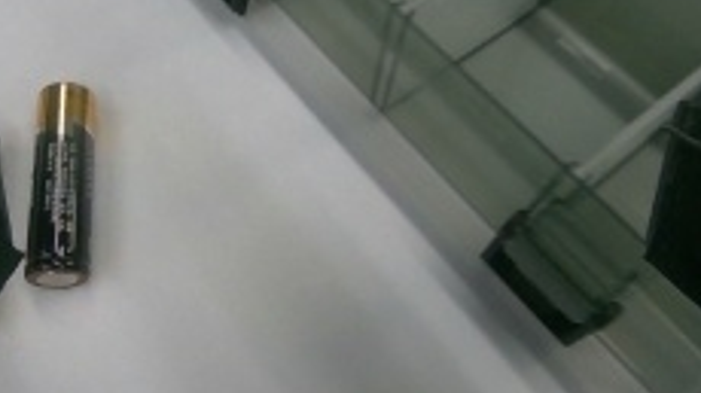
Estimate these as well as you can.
The longest visible dimension of the black-and-gold battery at (59, 257) is 5.0cm.
From the image, the width of the black-and-gold battery at (59, 257) is estimated at 1.4cm.
Relative to the camera, the black-and-gold battery at (59, 257) sits at a depth of 14.7cm.
